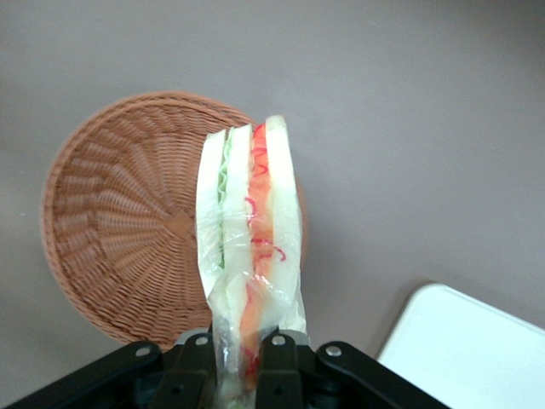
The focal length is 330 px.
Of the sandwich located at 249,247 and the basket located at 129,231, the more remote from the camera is the basket.
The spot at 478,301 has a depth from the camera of 41.2cm.
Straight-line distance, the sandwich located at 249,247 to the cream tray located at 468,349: 41.8cm.
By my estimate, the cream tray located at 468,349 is 42.1cm from the camera.
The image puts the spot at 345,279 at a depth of 41.6cm.
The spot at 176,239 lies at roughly 40.0cm from the camera.
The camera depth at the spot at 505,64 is 37.8cm.
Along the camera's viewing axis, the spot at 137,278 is 41.0cm out.
